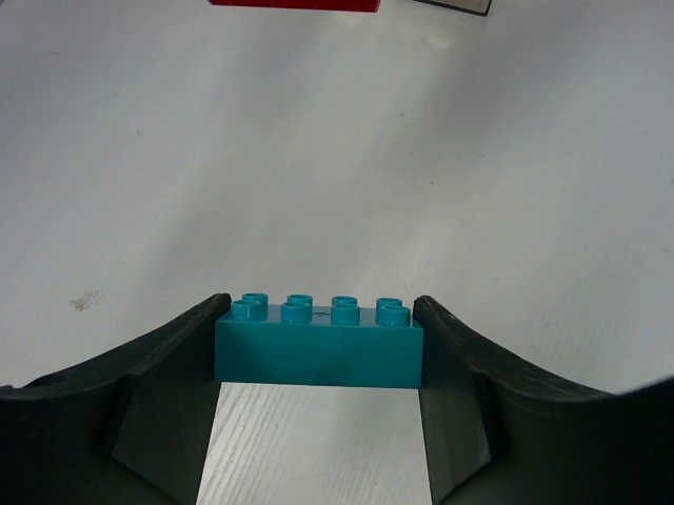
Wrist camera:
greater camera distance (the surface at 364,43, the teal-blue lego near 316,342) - The surface at 364,43
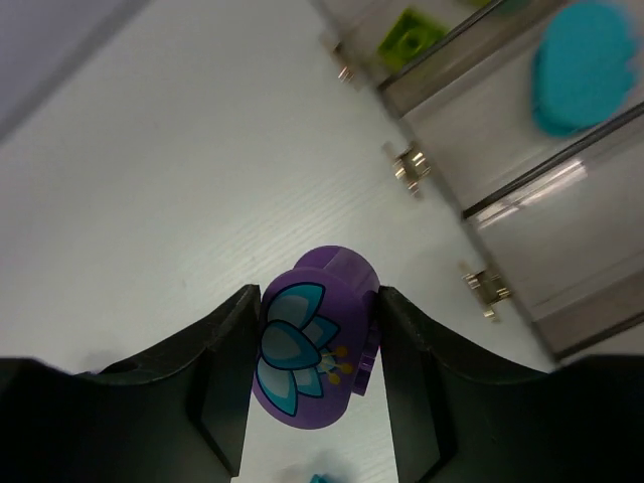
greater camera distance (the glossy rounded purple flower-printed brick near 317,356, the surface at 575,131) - The surface at 575,131
